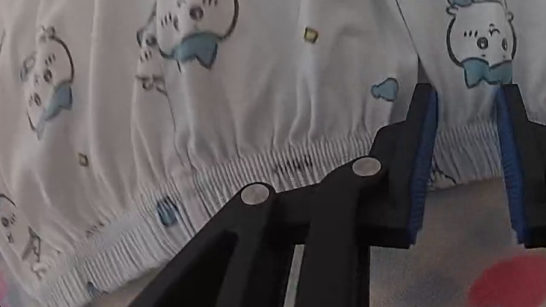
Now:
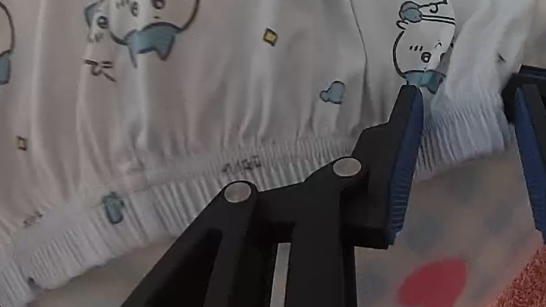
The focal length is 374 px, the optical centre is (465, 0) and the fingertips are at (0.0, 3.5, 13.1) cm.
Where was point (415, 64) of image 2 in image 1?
[471, 51]
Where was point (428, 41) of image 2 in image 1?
[482, 25]
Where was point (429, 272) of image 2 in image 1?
[506, 272]
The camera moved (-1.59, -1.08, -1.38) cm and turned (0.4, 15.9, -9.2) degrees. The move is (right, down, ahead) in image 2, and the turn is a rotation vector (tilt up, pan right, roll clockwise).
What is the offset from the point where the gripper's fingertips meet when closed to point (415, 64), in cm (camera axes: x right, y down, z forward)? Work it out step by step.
In image 1: (471, 51)
Lens distortion: small
Without the rotation = (471, 51) rotated by (-0.4, -15.9, 9.2) degrees = (356, 47)
Shift in x = 356 - 415 = -59 px
Pixels from centre = 356 - 465 = -109 px
Depth = (focal length · move right - pixels from centre · move ahead) / shift = (374 · (-1.59) - (-109) · (-1.38)) / (-59) = (-594.66 - 150.42) / (-59) = -745.08 / (-59) = 12.6 cm
Right of the camera = (x - centre x) · depth / focal length = (415 - 465) · 12.6 / 374 = -1.7 cm
Down from the camera = (y - centre y) · depth / focal length = (64 - 0) · 12.6 / 374 = 2.2 cm
Offset = (right, down, depth) - fingertips = (-1.7, 2.2, 12.6) - (0.0, 3.5, 13.1) = (-1.7, -1.3, -0.5) cm
Would the fingertips close on that exact spot? maybe
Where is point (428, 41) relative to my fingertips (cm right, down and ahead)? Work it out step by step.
In image 1: (482, 25)
Lens distortion: small
Without the rotation = (482, 25) rotated by (-0.4, -15.9, 9.2) degrees = (372, 22)
Shift in x = 372 - 428 = -56 px
Pixels from centre = 372 - 465 = -93 px
Depth = (focal length · move right - pixels from centre · move ahead) / shift = (374 · (-1.59) - (-93) · (-1.38)) / (-56) = (-594.66 - 128.34) / (-56) = -723 / (-56) = 12.9 cm
Right of the camera = (x - centre x) · depth / focal length = (428 - 465) · 12.9 / 374 = -1.3 cm
Down from the camera = (y - centre y) · depth / focal length = (41 - 0) · 12.9 / 374 = 1.4 cm
Offset = (right, down, depth) - fingertips = (-1.3, 1.4, 12.9) - (0.0, 3.5, 13.1) = (-1.3, -2.1, -0.2) cm
Would the fingertips close on that exact spot? no
